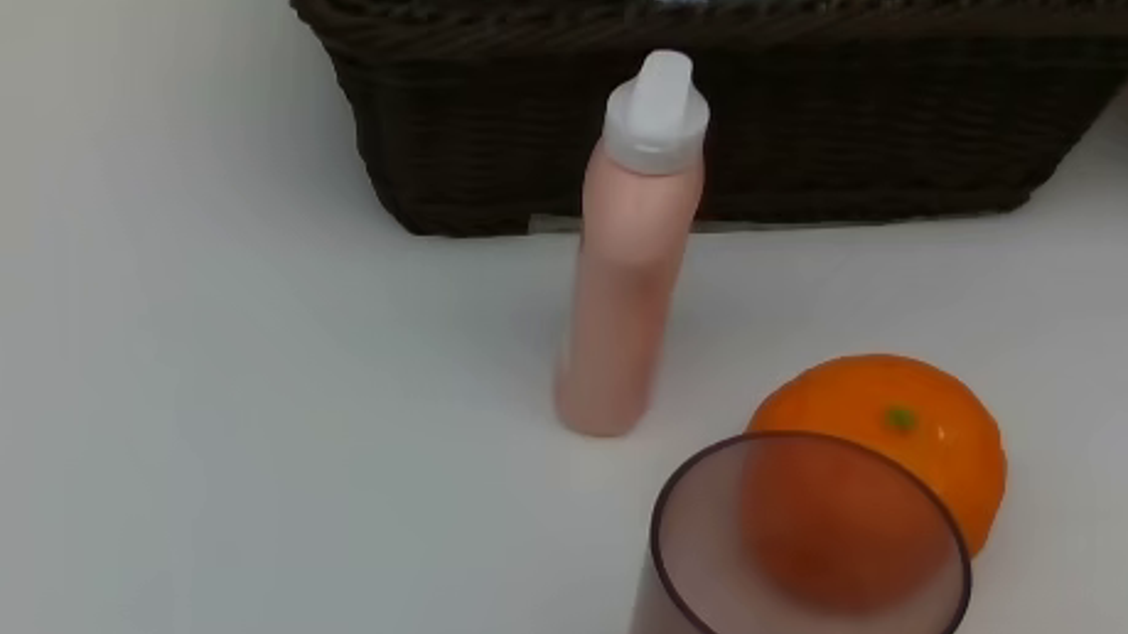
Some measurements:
> please estimate depth for the pink white-capped bottle
42.6 cm
> How much length does the pink white-capped bottle have?
12.5 cm
> Compute the depth of the dark brown basket in camera coordinates.
49.8 cm
> The pink white-capped bottle: how wide?
3.0 cm
